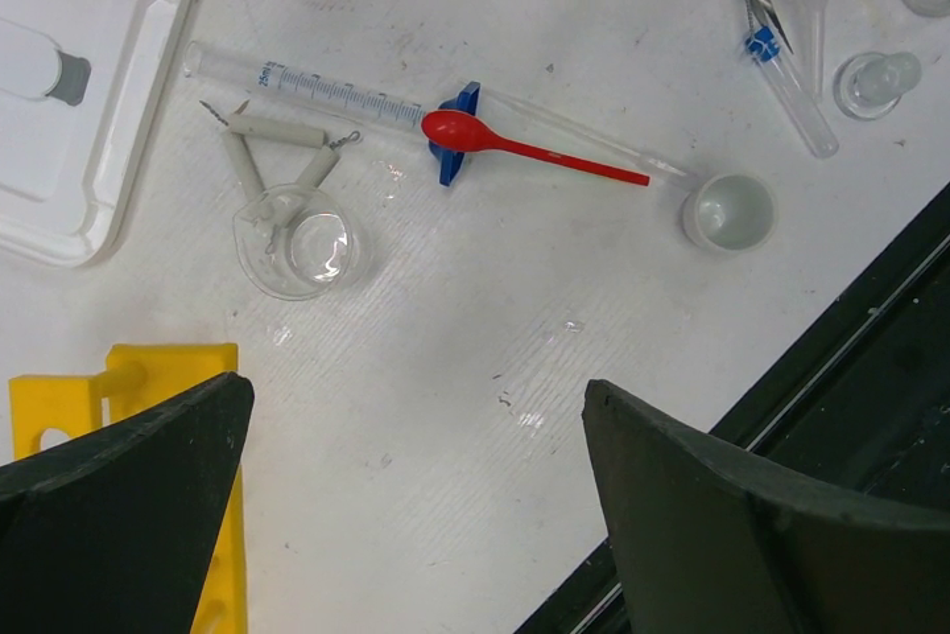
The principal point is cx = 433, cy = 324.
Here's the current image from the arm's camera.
<question>With x forward, y left, z up as the camera axes, give the position of the test tube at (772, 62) relative to the gripper's fingertips in centimeters.</question>
<answer>(18.3, -20.5, 17.0)</answer>
<question>How would the fingertips need to move, in centimeters along the camera axes x forward, y left, z up, to reach the small white cup? Give x, y, z.</question>
<answer>(18.8, -18.2, 8.0)</answer>
